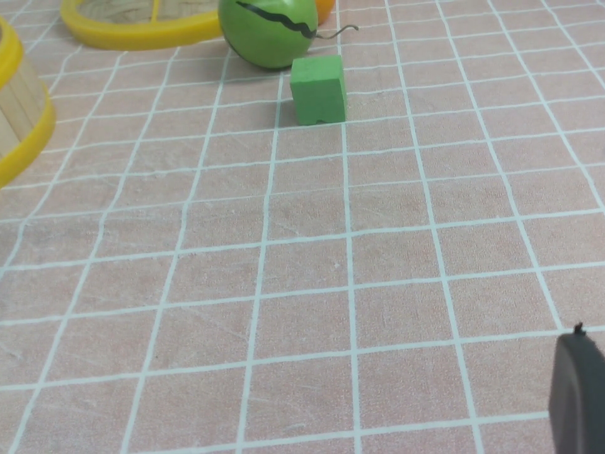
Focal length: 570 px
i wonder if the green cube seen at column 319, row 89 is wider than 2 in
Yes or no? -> No
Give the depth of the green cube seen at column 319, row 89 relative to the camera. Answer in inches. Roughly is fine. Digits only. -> 16
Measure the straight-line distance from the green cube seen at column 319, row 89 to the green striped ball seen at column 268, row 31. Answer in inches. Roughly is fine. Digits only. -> 3
